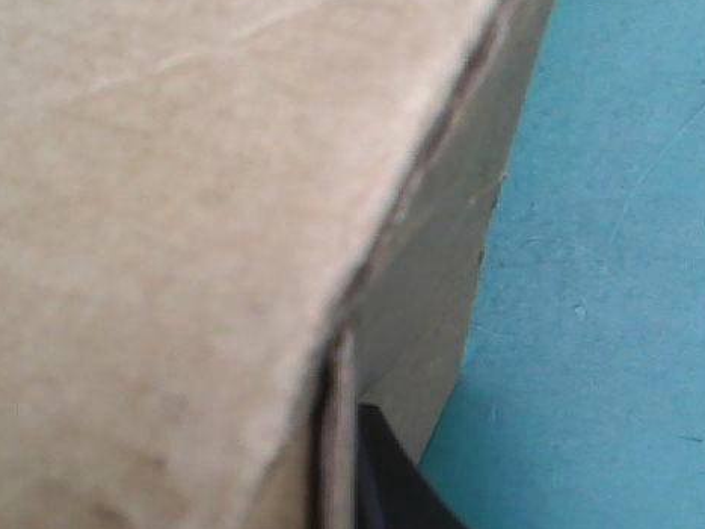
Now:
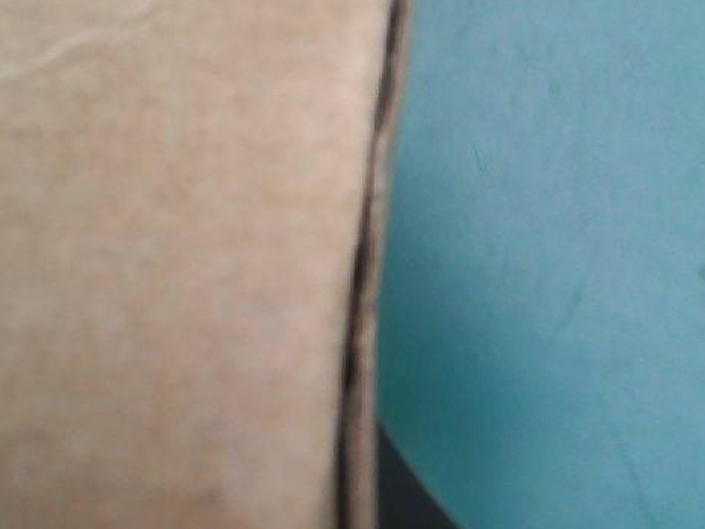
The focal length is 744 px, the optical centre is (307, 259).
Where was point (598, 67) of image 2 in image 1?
out of view
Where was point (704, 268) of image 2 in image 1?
out of view
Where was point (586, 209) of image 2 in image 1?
out of view
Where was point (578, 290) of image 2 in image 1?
out of view
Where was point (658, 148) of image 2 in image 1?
out of view
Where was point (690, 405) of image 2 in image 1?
out of view
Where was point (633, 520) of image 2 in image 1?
out of view
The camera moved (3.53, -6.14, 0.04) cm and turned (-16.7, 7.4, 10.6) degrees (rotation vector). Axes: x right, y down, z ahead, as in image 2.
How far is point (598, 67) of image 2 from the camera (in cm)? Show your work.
Same point in image 1: out of view, so can't triangulate
Depth: about 23.1 cm
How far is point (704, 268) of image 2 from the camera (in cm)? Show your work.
Same point in image 1: out of view, so can't triangulate
Depth: about 22.3 cm
